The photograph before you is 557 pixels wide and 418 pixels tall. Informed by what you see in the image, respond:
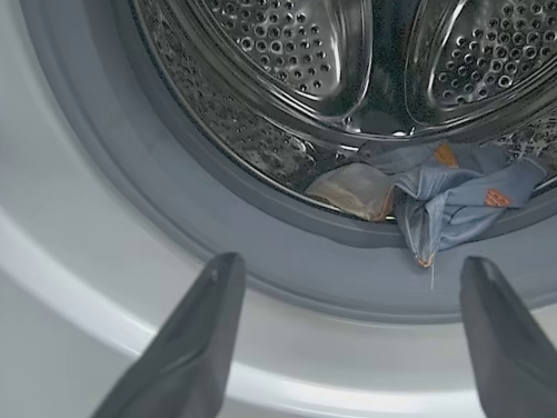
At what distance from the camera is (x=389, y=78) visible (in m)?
0.603

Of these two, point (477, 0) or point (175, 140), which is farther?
point (477, 0)

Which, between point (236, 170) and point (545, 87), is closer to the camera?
point (236, 170)

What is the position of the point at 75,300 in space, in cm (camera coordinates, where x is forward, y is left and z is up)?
(34.1, 11.7, -5.4)

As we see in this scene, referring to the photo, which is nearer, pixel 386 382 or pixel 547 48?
pixel 386 382

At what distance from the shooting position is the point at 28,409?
1.391 feet

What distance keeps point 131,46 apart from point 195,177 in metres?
0.077

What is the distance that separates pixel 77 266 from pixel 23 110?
0.100 m

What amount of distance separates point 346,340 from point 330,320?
0.020m

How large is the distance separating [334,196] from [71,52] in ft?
0.634

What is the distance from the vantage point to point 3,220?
1.044 feet

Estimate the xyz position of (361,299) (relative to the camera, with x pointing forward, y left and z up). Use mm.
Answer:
(324, -50, -55)

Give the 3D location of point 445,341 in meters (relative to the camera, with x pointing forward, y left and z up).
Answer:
(0.338, -0.107, -0.086)

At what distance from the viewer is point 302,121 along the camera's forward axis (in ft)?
2.111

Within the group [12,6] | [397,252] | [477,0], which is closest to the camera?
[12,6]

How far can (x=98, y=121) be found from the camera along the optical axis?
0.890ft

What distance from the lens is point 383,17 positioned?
565 millimetres

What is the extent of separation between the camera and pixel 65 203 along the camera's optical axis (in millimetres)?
308

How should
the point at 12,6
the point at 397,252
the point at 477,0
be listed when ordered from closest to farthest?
the point at 12,6 < the point at 397,252 < the point at 477,0

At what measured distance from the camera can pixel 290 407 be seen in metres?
0.373

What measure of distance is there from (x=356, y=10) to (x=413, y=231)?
325 millimetres

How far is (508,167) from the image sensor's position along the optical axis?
339 millimetres

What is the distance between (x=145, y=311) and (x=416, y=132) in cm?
39.3
